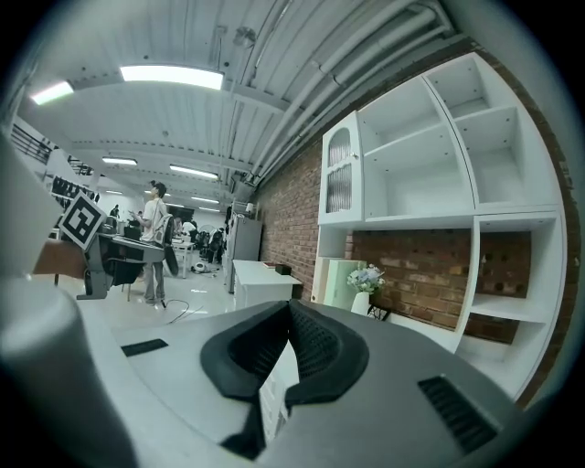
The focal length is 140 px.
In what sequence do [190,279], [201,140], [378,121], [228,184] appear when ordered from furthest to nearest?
[228,184], [190,279], [201,140], [378,121]

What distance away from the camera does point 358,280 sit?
1.782ft

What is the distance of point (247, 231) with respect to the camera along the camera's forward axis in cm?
262.0

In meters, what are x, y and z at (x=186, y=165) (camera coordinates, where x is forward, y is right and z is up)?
(2.921, -2.695, 1.679)

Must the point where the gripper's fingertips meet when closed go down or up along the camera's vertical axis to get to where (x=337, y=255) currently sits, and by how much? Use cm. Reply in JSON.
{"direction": "down", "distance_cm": 10.9}

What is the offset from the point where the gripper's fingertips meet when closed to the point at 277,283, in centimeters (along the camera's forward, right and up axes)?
(115.0, -11.8, -45.2)

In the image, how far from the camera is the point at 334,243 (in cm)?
84.8

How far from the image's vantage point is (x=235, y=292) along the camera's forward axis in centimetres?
190.6

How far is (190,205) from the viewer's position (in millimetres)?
4291

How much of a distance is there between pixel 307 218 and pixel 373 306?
1052 mm

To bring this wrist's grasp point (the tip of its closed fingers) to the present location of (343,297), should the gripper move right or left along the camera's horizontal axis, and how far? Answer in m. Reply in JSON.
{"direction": "right", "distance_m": 0.269}

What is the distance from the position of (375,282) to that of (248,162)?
11.324ft

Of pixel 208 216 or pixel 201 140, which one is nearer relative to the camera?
pixel 201 140

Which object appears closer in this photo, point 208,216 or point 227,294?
point 227,294

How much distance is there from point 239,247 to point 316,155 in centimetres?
204.0

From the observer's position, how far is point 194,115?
156.1 centimetres

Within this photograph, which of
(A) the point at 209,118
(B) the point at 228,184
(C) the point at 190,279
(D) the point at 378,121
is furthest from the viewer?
(B) the point at 228,184

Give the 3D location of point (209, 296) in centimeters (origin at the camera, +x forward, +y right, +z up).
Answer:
(212.3, -143.5, -117.7)

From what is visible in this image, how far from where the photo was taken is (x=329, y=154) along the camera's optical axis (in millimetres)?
788

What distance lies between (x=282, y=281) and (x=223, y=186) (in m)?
4.040

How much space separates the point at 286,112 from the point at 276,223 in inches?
61.49

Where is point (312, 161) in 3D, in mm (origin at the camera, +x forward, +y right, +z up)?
(1542, 256, 824)

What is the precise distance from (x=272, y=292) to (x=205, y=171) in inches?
125.15

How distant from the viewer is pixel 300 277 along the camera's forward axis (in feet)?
4.760

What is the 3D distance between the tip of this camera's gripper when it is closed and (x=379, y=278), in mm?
509

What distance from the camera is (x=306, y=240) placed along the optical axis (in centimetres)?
144.2

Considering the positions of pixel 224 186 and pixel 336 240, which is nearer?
pixel 336 240
